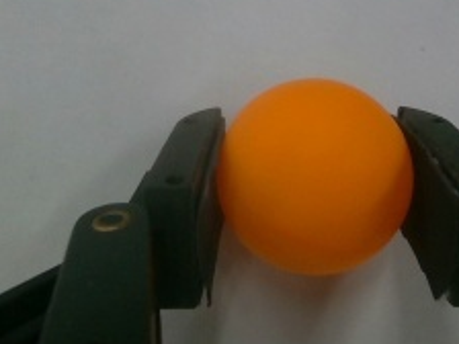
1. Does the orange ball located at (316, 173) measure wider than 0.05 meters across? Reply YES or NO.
NO.
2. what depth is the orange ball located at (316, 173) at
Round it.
Approx. 7 centimeters.
